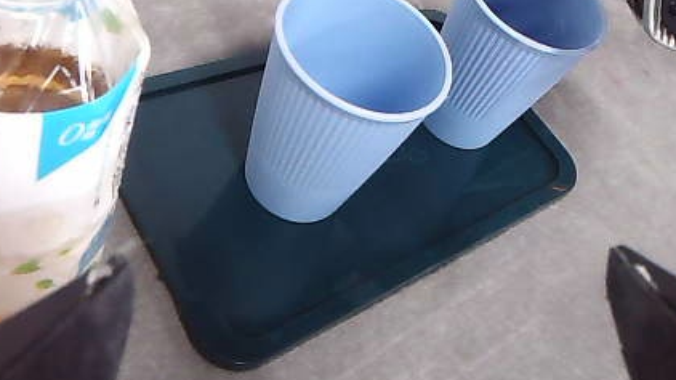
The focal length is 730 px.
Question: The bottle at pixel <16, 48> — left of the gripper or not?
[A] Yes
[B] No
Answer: [A] Yes

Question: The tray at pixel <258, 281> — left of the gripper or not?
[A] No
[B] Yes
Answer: [B] Yes

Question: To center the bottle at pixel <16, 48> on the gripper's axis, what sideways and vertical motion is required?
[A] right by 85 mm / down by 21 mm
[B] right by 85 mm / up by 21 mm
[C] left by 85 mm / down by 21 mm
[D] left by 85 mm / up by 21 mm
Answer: [D] left by 85 mm / up by 21 mm

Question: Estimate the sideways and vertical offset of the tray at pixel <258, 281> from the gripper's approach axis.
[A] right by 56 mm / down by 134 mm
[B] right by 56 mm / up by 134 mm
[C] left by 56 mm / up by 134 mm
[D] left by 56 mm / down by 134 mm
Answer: [D] left by 56 mm / down by 134 mm

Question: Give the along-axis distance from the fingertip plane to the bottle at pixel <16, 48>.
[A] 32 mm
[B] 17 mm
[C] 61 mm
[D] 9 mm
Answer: [C] 61 mm

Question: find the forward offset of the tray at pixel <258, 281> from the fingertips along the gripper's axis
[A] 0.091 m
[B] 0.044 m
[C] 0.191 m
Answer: [C] 0.191 m

